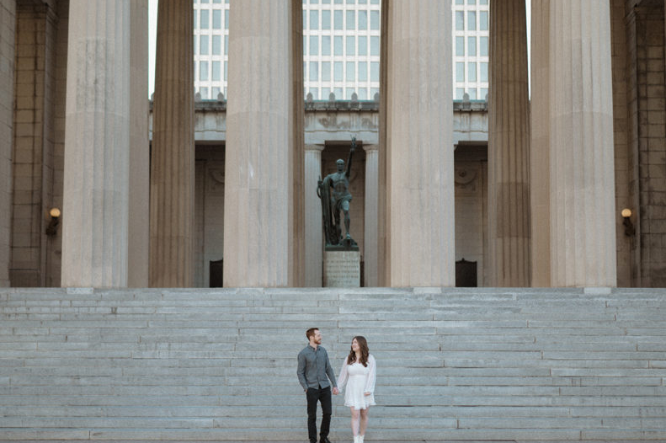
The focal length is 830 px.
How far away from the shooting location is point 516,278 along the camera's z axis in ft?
109

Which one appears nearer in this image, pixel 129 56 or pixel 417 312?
pixel 417 312

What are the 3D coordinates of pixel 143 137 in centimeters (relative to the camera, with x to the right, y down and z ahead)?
(-630, -278, 2783)

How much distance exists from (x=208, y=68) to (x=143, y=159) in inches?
1606

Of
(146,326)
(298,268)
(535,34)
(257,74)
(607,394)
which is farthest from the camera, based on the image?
(298,268)

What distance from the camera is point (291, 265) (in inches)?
1258

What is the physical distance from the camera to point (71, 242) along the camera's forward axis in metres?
23.7

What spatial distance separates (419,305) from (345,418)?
5.68m

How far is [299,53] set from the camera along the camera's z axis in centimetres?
3640

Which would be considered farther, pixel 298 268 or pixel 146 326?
pixel 298 268

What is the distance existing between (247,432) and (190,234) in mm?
19884

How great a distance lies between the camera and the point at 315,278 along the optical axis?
41.5 m

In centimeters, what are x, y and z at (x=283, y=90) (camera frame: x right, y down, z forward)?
(-146, -386, 2460)

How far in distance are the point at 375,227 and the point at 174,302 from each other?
2570cm

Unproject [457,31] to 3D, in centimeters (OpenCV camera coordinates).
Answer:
(982, -1494, 6553)

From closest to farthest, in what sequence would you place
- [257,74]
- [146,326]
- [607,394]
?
1. [607,394]
2. [146,326]
3. [257,74]

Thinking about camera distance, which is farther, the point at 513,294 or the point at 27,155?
the point at 27,155

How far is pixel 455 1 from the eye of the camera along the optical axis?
66.1 meters

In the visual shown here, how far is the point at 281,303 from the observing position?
68.8 feet

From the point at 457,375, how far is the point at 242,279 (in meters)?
8.32

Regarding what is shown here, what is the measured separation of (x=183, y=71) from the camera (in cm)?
3503

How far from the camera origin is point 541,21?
2956 cm

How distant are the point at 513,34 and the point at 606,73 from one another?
1073 centimetres
